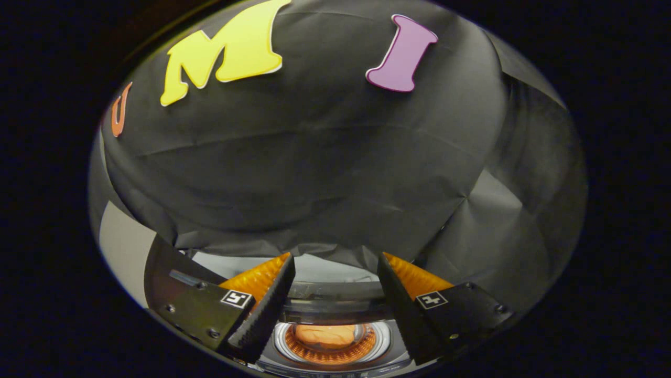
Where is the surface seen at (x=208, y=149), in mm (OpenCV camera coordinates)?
(-365, -132, 348)

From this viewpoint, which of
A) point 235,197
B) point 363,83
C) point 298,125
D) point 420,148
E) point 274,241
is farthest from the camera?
point 274,241

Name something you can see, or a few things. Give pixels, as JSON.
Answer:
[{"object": "washing machine", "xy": [331, 344]}]

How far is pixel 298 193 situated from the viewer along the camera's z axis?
558mm

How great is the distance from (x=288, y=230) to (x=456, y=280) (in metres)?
0.780

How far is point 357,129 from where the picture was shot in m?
0.403

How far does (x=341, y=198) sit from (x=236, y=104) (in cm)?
48.0

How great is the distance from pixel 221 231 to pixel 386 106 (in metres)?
0.945

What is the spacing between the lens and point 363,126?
1.310ft

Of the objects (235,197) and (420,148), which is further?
(235,197)

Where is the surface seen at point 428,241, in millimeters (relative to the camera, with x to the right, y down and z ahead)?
(373, 241, 615)

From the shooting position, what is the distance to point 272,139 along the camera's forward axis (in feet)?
1.254

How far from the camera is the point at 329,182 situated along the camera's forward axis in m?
0.536

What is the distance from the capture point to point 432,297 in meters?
0.064

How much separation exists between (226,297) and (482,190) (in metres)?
0.614

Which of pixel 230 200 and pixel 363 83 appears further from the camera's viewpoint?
pixel 230 200

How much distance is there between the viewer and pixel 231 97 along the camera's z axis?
0.252 meters

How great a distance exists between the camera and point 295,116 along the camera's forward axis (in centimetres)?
34.2
